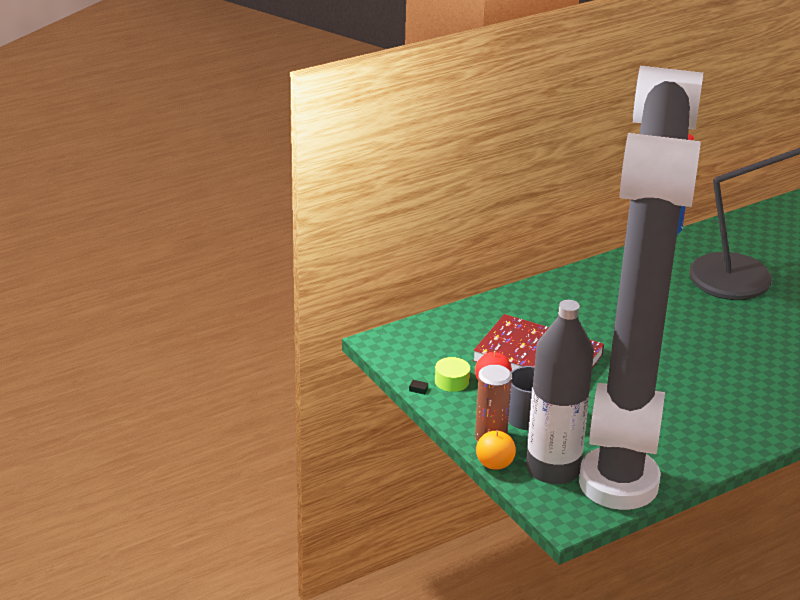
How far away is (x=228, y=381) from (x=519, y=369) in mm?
1497

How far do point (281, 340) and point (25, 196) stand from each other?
1.09 metres

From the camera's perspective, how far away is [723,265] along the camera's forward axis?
3041mm

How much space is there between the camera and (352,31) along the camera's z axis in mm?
5751

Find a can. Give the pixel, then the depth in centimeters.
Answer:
(493,400), 252.7 centimeters

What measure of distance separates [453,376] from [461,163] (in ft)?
1.58

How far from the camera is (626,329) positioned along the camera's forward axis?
7.704 feet

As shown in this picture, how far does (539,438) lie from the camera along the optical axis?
97.49 inches

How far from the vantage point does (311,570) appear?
3312mm

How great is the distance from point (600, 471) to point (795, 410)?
0.42 m

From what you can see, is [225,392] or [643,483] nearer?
[643,483]

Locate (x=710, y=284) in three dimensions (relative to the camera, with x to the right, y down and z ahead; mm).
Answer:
(585, -29, 2983)

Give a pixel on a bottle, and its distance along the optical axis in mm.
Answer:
(560,398), 2418 mm

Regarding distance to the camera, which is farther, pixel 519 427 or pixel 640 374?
pixel 519 427

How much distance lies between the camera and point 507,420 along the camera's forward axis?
2567 mm

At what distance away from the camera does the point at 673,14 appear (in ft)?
10.15

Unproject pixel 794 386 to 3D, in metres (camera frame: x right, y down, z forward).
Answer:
(0.684, 0.150, 2.747)

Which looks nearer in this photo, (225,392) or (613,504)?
(613,504)

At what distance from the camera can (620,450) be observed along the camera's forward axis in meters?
2.43
